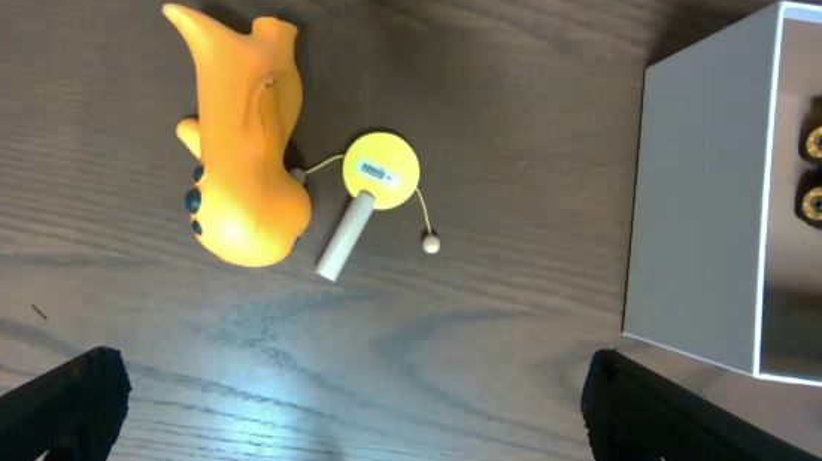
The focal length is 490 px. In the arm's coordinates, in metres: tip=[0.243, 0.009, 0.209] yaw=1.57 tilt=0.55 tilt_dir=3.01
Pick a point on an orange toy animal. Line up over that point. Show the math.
Orange toy animal: at (240, 143)
Spot straight below the gripper: (320, 286)
Error right in the picture: about -0.044 m
Error up in the picture: about 0.078 m
Picture right, in the arm's axes = (cos(yaw), sin(yaw)) = (cos(1.57), sin(1.57)) = (0.001, 1.000)
Picture up, in the arm's axes = (-sin(yaw), cos(yaw)) = (-1.000, 0.001)
Move = error right * picture right + error up * picture up = -0.044 * (0.001, 1.000) + 0.078 * (-1.000, 0.001) = (-0.078, -0.044) m
New position = tip + move = (0.243, 0.009) + (-0.078, -0.044) = (0.165, -0.035) m
Distance to move = sqrt((-0.078)^2 + (-0.044)^2) = 0.090 m
Lined up before moving (within 0.02 m)? 0.090 >= 0.02, so no
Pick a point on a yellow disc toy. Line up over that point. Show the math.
Yellow disc toy: at (381, 170)
Spot straight below the gripper: (320, 286)
Error right in the picture: about 0.037 m
Error up in the picture: about 0.074 m
Picture right, in the arm's axes = (cos(yaw), sin(yaw)) = (cos(1.57), sin(1.57)) = (0.001, 1.000)
Picture up, in the arm's axes = (-sin(yaw), cos(yaw)) = (-1.000, 0.001)
Move = error right * picture right + error up * picture up = 0.037 * (0.001, 1.000) + 0.074 * (-1.000, 0.001) = (-0.074, 0.037) m
New position = tip + move = (0.243, 0.009) + (-0.074, 0.037) = (0.169, 0.046) m
Distance to move = sqrt((-0.074)^2 + 0.037^2) = 0.083 m
Lined up before moving (within 0.02 m)? 0.083 >= 0.02, so no
